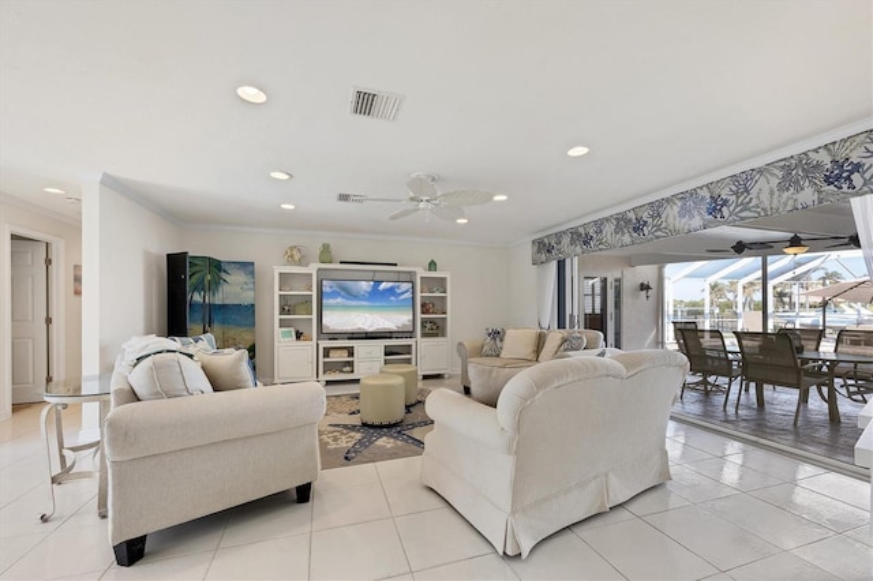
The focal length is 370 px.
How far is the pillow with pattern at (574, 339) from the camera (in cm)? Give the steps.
Edges: (561, 343), (586, 343)
True span ≈ 31.3 cm
Span in the image = 586 - 561 = 25 px
Distance from the camera = focal length · true span / span in the image = 370 · 31.3 / 25 = 463.2 cm
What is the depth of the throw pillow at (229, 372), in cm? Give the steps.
Edges: (195, 354), (255, 386)
True span ≈ 44.0 cm
Span in the image = √((255 - 195)² + (386 - 354)²) = 68 px
Distance from the camera = focal length · true span / span in the image = 370 · 44.0 / 68 = 239.4 cm
